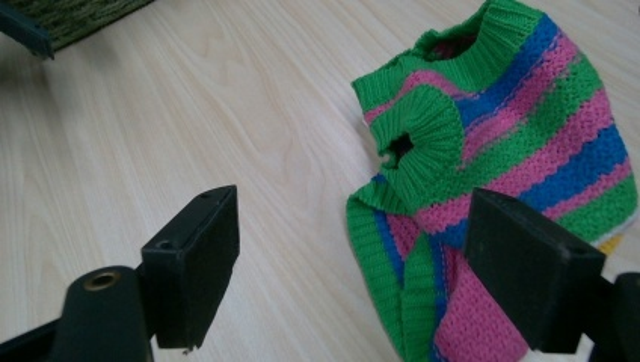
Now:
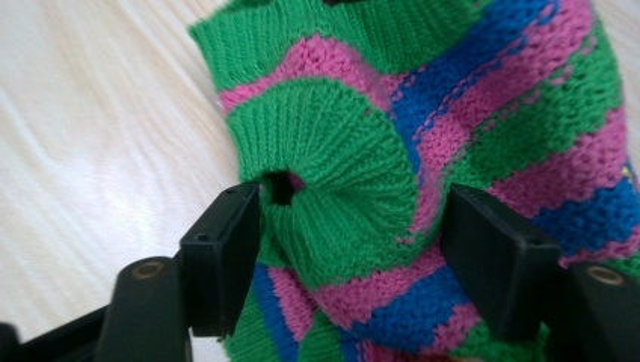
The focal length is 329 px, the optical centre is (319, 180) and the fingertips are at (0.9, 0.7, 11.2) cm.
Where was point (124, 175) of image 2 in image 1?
[300, 163]
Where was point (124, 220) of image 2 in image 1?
[299, 187]
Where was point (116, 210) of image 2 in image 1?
[294, 181]
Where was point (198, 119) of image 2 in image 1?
[346, 135]
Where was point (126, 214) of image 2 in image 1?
[300, 183]
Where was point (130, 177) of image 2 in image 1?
[303, 164]
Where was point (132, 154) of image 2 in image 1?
[305, 151]
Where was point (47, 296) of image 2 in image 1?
[255, 230]
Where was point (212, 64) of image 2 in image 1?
[363, 98]
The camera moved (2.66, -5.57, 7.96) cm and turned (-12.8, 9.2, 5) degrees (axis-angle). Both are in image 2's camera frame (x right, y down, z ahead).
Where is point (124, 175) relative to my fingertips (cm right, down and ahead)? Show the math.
Match in image 1: (300, 163)
Lens distortion: small
Without the rotation = (300, 163) rotated by (12.8, -9.2, -5) degrees = (239, 90)
Shift in x = 239 - 124 = 115 px
Pixels from centre = 239 - 319 = -80 px
Depth = (focal length * move right - pixels from centre * move ahead) / shift = (329 * 2.66 - (-80) * 7.96) / 115 = (875.14 - (-636.8)) / 115 = 1511.94 / 115 = 13.1 cm
Right of the camera = (x - centre x) * depth / focal length = (124 - 319) * 13.1 / 329 = -7.8 cm
Down from the camera = (y - centre y) * depth / focal length = (175 - 180) * 13.1 / 329 = -0.2 cm
From the fingertips = (right, down, depth) - fingertips = (-7.8, -0.2, 13.1) - (0.9, 0.7, 11.2) = (-8.7, -0.9, 1.9) cm
Between the fingers? no
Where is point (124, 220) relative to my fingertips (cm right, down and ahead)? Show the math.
Match in image 1: (299, 187)
Lens distortion: small
Without the rotation = (299, 187) rotated by (12.8, -9.2, -5) degrees = (241, 116)
Shift in x = 241 - 124 = 117 px
Pixels from centre = 241 - 319 = -78 px
Depth = (focal length * move right - pixels from centre * move ahead) / shift = (329 * 2.66 - (-78) * 7.96) / 117 = (875.14 - (-620.88)) / 117 = 1496.02 / 117 = 12.8 cm
Right of the camera = (x - centre x) * depth / focal length = (124 - 319) * 12.8 / 329 = -7.6 cm
Down from the camera = (y - centre y) * depth / focal length = (220 - 180) * 12.8 / 329 = 1.6 cm
From the fingertips = (right, down, depth) - fingertips = (-7.6, 1.6, 12.8) - (0.9, 0.7, 11.2) = (-8.5, 0.9, 1.6) cm
Between the fingers? no
